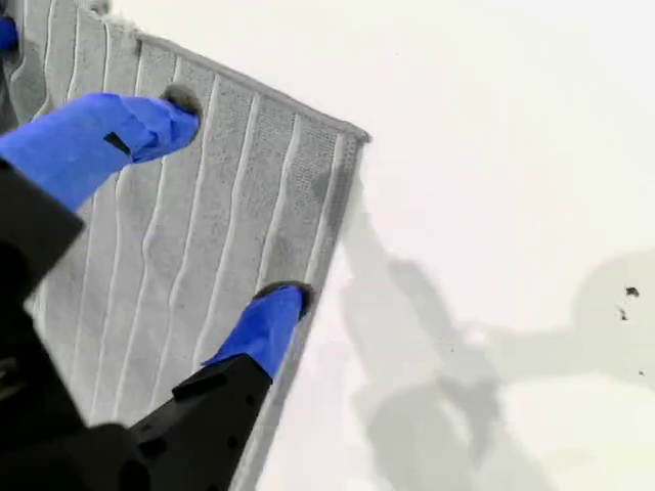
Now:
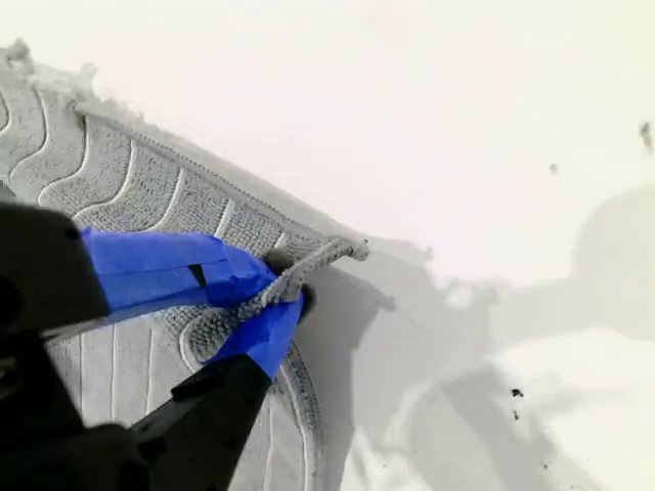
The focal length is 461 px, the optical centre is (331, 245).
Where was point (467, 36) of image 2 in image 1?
out of view
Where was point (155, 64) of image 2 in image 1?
out of view
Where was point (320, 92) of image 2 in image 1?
out of view
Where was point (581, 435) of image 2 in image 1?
out of view
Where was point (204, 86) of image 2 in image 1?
out of view
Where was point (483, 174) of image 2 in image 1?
out of view
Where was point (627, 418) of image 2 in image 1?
out of view
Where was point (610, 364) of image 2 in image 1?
out of view
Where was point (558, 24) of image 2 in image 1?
out of view
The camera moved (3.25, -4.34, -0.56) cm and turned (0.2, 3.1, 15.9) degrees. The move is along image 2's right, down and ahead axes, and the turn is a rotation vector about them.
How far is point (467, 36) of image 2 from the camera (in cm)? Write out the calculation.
Same point in image 1: out of view, so can't triangulate
Estimated depth ≈ 13.7 cm
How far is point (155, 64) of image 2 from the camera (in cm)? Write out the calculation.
Same point in image 1: out of view, so can't triangulate
Estimated depth ≈ 19.2 cm
